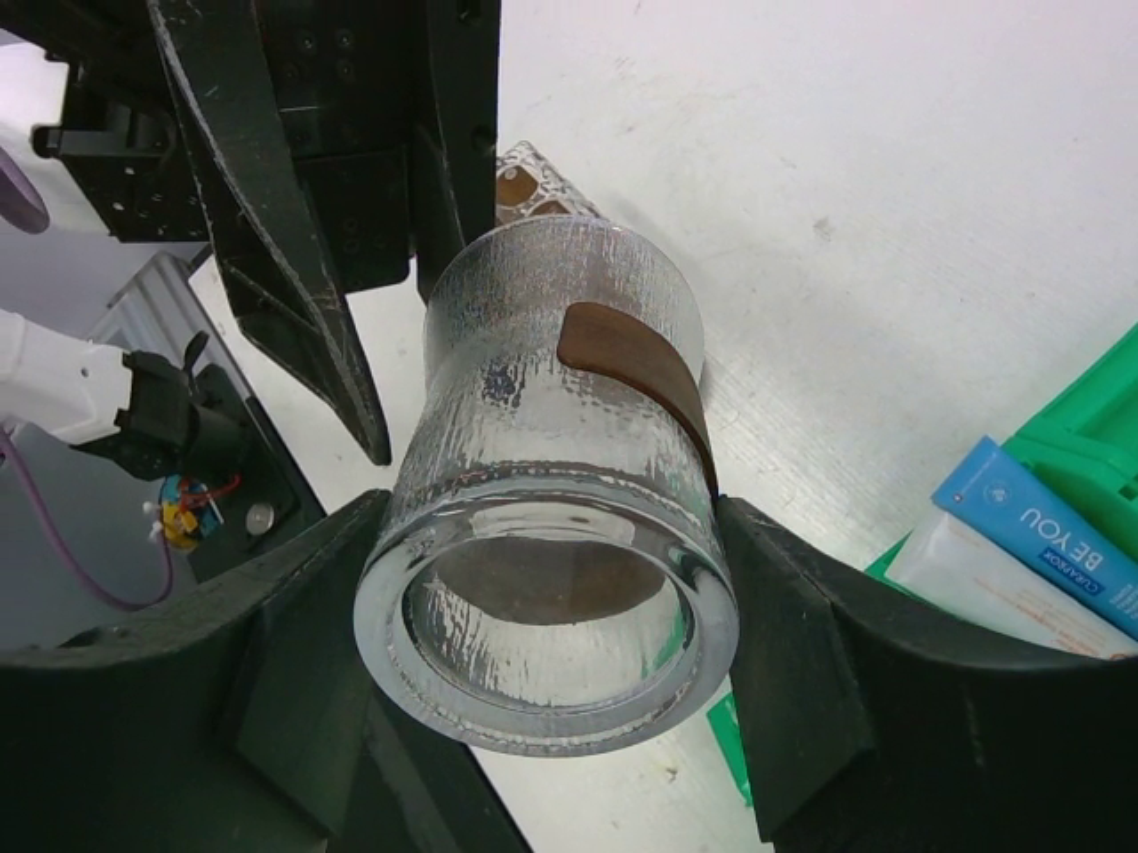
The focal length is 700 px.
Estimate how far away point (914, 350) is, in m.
0.46
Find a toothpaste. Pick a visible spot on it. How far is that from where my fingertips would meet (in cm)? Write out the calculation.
Where the fingertips would meet: at (551, 512), depth ≈ 14.9 cm
Toothpaste: at (989, 493), depth ≈ 37.1 cm
Forward = object depth − fingertip depth = 37.1 − 14.9 = 22.2 cm
Right of the fingertips ≈ 23.0 cm
Down from the fingertips ≈ 1.8 cm
Total distance = √(forward² + right² + down²) = √(22.2² + 23.0² + 1.8²) = 32.0 cm
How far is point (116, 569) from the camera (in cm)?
67.3
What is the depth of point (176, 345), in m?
0.73
